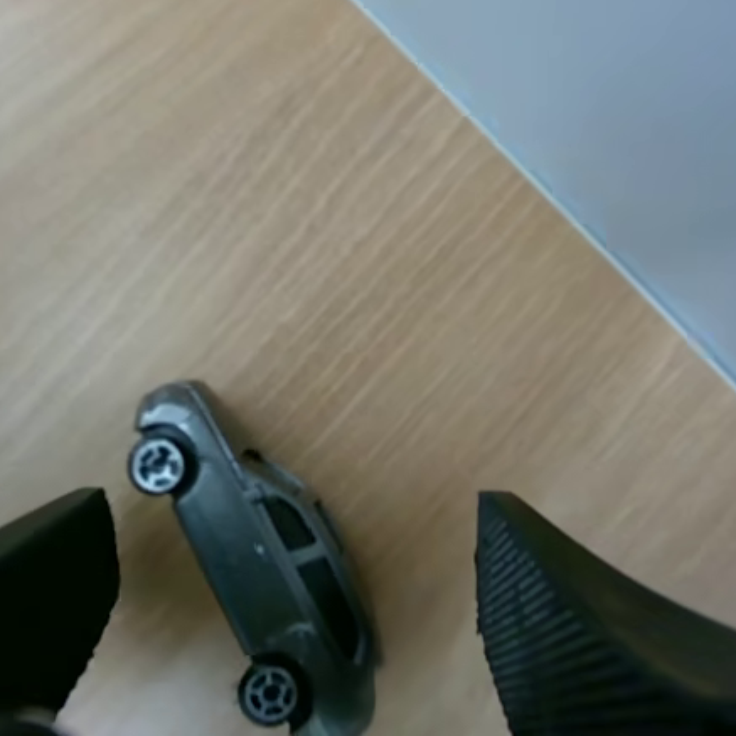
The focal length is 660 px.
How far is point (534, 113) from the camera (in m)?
0.12
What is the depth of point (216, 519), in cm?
11.1
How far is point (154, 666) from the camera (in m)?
0.12
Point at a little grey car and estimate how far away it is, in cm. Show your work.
Location: (256, 576)
Edge pixels: (209, 585), (332, 526)
Size in pixels = √((332 - 209)² + (585 - 526)²) = 136 px
True size ≈ 2.3 cm
Distance from the camera = focal length × true size / size in pixels = 660 × 2.3 / 136 = 11.2 cm
